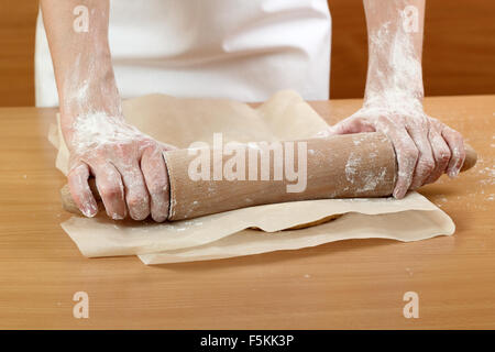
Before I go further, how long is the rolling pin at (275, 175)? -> 41.9cm
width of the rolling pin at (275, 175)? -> 5.7cm
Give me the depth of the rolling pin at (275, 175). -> 105.1cm
